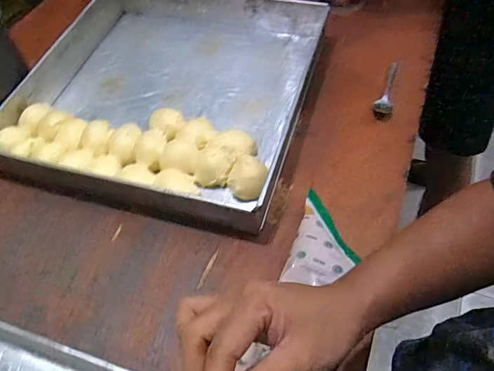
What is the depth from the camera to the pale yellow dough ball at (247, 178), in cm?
52.1
